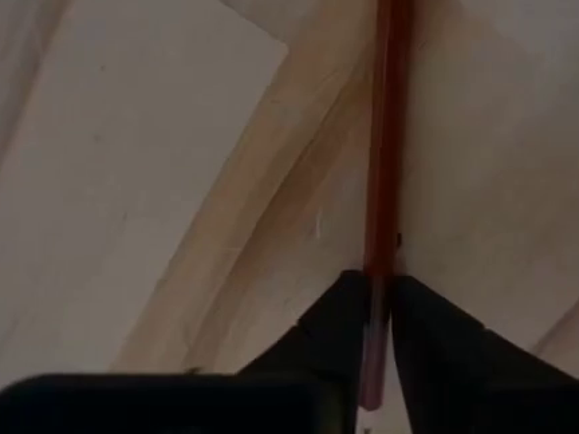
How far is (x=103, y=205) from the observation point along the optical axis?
91 mm

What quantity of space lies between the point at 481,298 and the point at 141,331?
76 millimetres

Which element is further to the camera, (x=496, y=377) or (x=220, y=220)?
(x=220, y=220)

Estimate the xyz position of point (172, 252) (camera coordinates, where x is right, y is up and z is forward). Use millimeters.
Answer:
(-24, -7, 93)

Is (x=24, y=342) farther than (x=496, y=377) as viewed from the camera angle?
Yes

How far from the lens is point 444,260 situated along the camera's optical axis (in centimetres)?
8.6

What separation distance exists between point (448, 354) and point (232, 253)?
1.87 inches

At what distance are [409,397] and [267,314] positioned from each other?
0.035m

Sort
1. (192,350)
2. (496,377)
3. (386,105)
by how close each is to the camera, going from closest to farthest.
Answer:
(496,377), (386,105), (192,350)

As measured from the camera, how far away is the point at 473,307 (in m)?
0.089

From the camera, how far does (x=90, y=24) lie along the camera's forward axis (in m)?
0.079

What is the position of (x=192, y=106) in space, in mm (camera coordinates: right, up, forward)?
(-17, 20, 82)

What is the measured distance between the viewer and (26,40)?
81 millimetres

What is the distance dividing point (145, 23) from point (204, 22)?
0.010 m

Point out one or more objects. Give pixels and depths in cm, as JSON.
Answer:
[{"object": "thin brown-red pencil", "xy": [381, 177], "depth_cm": 8.1}]

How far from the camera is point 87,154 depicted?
0.288 feet

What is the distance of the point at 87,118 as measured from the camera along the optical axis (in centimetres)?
8.5

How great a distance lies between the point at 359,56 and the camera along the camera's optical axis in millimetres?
74
